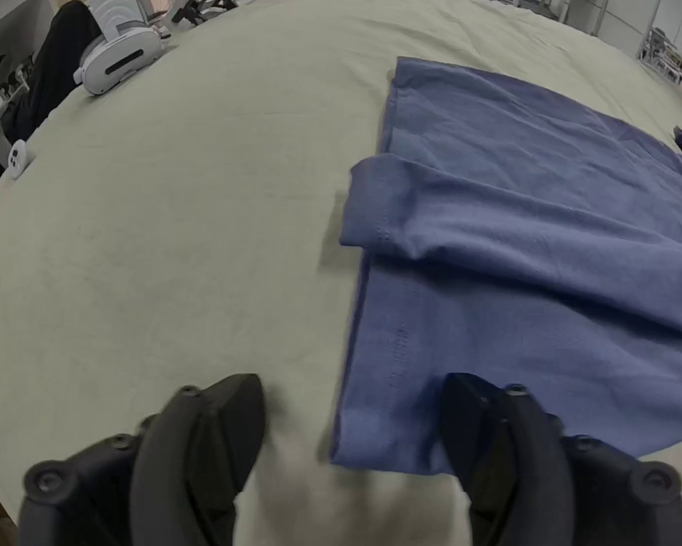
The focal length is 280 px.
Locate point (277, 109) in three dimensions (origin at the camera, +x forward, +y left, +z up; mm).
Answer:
(152, 40, 101)

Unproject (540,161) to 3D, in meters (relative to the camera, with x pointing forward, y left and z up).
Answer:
(0.166, -0.150, 0.082)

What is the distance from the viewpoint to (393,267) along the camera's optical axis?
0.14m

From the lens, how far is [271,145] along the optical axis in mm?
136

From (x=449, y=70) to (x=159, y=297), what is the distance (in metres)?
0.27

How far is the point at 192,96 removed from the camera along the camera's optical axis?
178 mm

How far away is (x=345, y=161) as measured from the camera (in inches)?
4.98

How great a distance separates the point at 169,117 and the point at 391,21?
271mm

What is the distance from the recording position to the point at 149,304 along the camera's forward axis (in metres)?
0.10

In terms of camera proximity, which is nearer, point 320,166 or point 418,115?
point 320,166

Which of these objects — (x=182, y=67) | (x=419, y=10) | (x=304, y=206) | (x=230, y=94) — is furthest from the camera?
(x=419, y=10)

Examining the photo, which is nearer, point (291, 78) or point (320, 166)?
point (320, 166)

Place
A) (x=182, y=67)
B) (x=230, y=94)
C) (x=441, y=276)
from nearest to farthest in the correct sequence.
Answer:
(x=441, y=276), (x=230, y=94), (x=182, y=67)

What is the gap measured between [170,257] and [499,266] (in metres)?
0.15

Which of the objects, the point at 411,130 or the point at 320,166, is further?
the point at 411,130

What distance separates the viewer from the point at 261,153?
13.4 centimetres

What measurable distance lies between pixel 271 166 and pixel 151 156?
9.4 centimetres

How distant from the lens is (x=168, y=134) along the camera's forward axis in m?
0.15

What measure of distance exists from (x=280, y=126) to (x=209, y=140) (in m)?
0.04

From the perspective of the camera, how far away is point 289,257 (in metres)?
0.11

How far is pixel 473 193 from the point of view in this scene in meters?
0.14

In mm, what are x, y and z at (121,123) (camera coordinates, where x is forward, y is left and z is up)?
(179, 201, 130)
